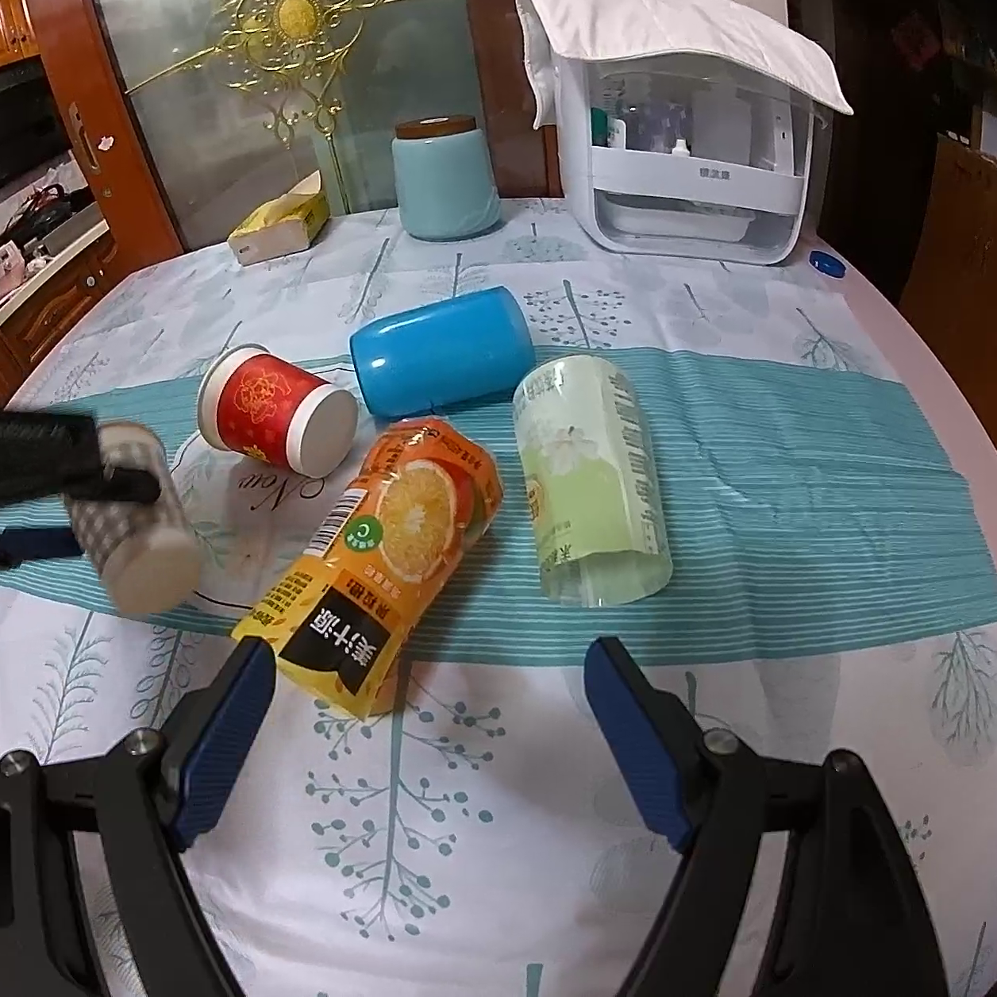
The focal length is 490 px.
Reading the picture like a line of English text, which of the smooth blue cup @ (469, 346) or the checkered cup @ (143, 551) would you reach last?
the smooth blue cup
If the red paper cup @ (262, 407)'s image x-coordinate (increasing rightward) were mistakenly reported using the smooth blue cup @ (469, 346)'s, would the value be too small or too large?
too large
